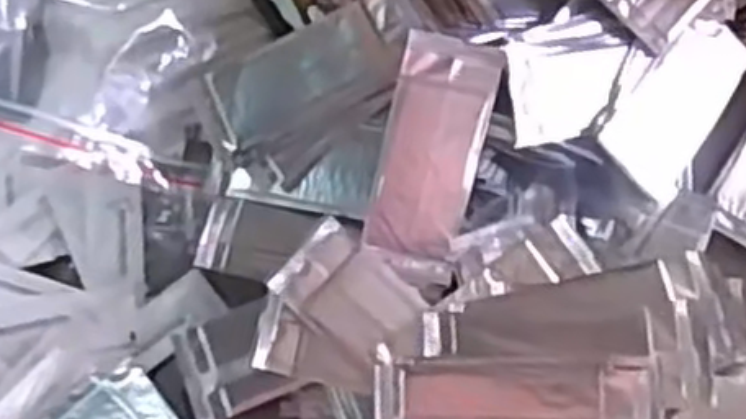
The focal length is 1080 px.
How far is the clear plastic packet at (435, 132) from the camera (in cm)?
53.1
